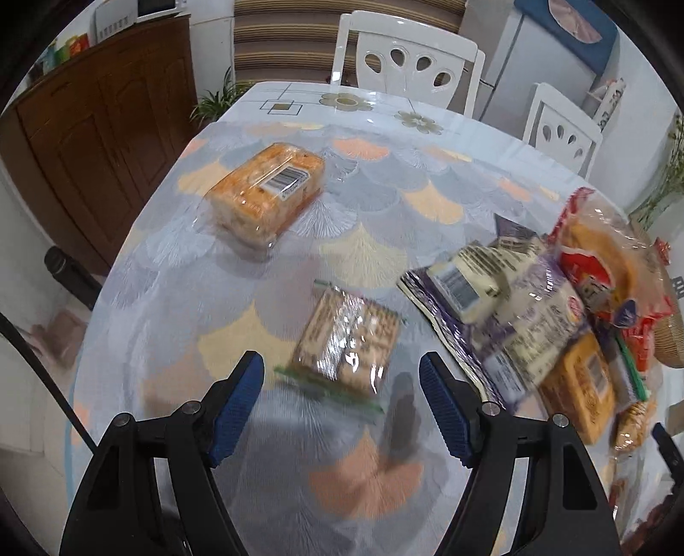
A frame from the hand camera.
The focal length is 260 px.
depth at point (220, 184) (centimetres): 14.2
point (419, 212) observed depth (centimetres): 19.7
point (505, 414) z-depth (centimetres): 6.6
point (165, 414) distance to camera (centimetres): 10.2
point (526, 184) compared to point (190, 281), nearer: point (190, 281)
camera-to-point (473, 90) distance (centimetres): 45.8
